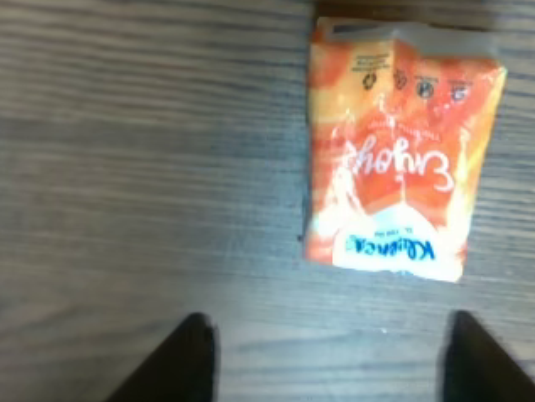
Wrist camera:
Edge to edge, the orange packet spans 4.7 cm.
The z-distance from the camera to the orange packet is 13.9 cm.
Judging from the image, the orange packet is about 7.1 cm long.
